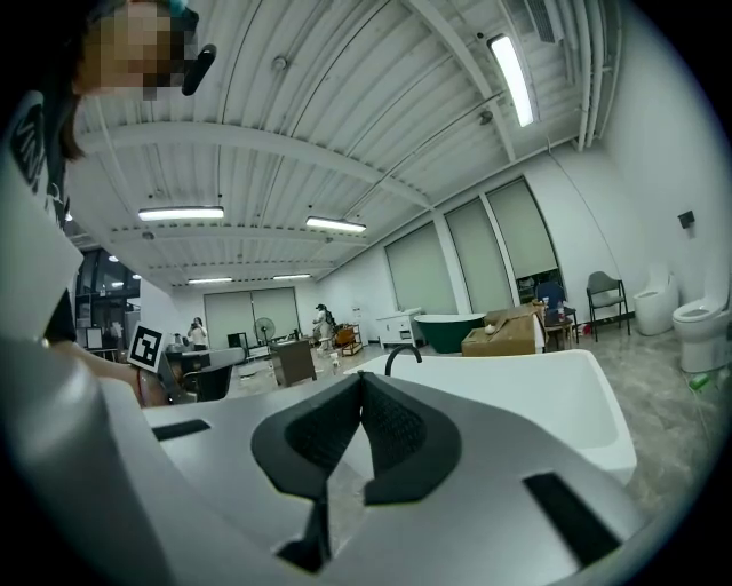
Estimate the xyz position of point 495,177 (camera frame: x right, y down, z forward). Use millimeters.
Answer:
(2333, -2016, 2314)

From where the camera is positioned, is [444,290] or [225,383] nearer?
[225,383]

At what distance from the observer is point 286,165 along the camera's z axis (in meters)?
1.82

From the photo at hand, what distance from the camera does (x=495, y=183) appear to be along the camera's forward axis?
233.8 centimetres

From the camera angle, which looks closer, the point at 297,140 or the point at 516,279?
the point at 297,140

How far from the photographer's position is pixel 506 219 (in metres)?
2.40

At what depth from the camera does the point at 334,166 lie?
6.004 ft

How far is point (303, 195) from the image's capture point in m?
2.49

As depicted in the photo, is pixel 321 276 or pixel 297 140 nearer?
pixel 297 140

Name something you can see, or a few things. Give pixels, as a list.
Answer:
- tub (549, 395)

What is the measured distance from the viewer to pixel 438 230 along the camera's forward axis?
11.021 feet

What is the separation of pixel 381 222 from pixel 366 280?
6.001 ft

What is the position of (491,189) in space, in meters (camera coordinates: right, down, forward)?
(2.269, -1.825, 2.430)

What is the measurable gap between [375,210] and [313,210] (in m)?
1.26

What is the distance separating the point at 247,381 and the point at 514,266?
5576mm

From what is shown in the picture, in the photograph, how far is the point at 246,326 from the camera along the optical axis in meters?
4.93

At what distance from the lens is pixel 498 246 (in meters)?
2.59

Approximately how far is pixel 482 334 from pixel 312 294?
5014 millimetres
